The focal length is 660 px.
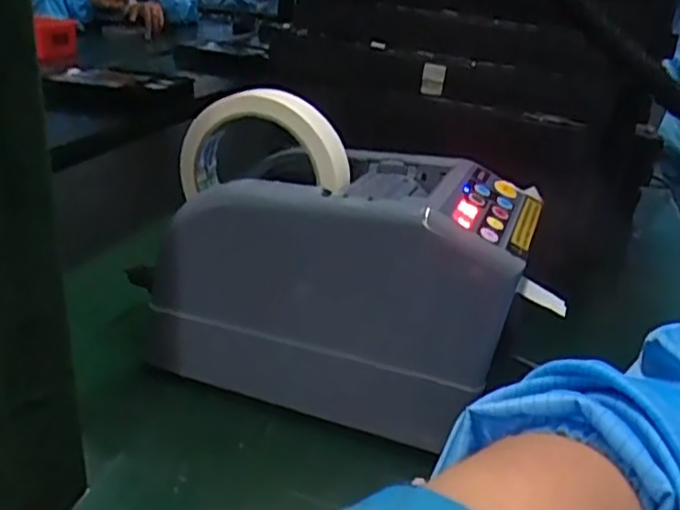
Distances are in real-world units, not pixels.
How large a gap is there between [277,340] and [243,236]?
0.059 m

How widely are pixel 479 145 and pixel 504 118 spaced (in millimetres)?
42

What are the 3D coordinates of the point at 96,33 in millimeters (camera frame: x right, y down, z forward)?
(-605, -549, 1659)

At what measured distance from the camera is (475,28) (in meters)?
0.424

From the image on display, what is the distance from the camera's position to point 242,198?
33.7 cm

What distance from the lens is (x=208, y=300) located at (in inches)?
14.17

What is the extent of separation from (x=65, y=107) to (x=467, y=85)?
92.6 cm

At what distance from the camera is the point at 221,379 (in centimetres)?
37.7

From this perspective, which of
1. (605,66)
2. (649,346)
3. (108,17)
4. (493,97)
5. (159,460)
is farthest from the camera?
(108,17)

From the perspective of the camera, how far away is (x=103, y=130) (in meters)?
1.210

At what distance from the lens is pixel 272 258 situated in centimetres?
33.7

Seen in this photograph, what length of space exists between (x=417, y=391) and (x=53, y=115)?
3.469ft

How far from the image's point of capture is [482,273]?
0.301 m

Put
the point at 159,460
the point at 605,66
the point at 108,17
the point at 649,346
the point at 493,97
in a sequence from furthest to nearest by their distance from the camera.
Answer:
the point at 108,17, the point at 605,66, the point at 493,97, the point at 159,460, the point at 649,346

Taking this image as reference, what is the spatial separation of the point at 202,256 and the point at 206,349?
0.184ft

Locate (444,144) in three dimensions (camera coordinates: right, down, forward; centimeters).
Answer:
(7.9, -8.3, 50.1)

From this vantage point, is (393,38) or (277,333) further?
(393,38)

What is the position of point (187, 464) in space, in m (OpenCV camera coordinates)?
(-0.076, 0.104, 0.329)

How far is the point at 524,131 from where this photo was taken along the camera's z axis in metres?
0.461

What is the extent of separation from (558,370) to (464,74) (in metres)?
0.257

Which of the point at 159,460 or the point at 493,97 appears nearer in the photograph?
the point at 159,460

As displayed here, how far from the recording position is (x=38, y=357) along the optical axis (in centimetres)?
26.0

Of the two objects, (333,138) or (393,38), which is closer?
(333,138)
